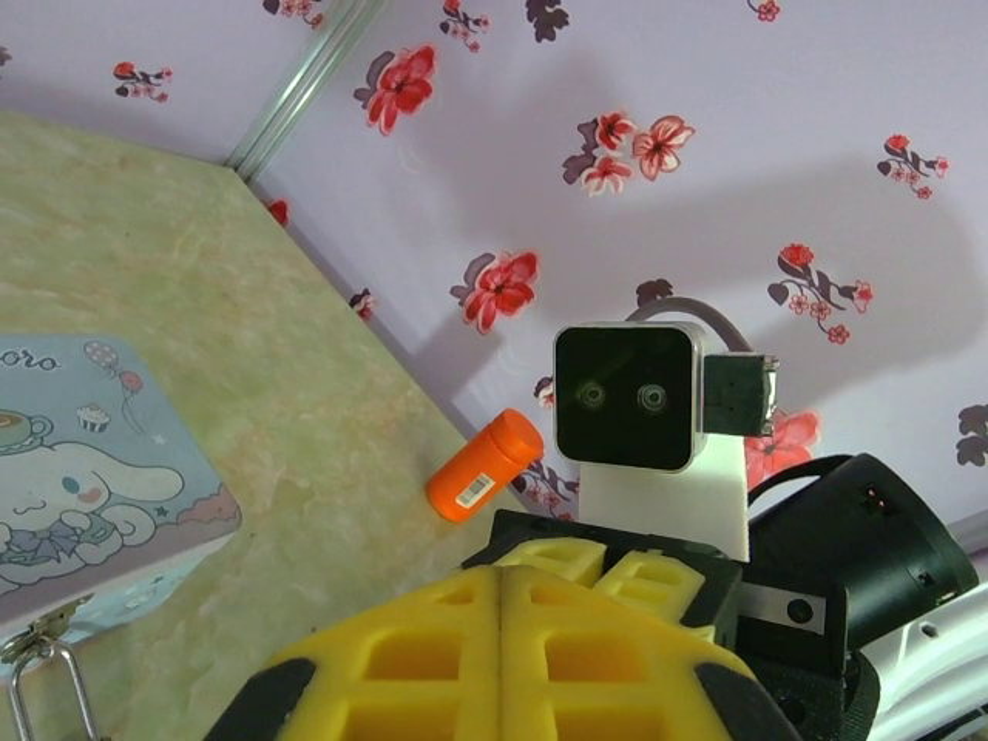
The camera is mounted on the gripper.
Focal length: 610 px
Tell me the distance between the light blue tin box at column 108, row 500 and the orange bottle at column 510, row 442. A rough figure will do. Approximately 13 inches
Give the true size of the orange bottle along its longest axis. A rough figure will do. Approximately 5 inches
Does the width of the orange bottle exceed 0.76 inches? Yes
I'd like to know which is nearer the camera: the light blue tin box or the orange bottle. The light blue tin box
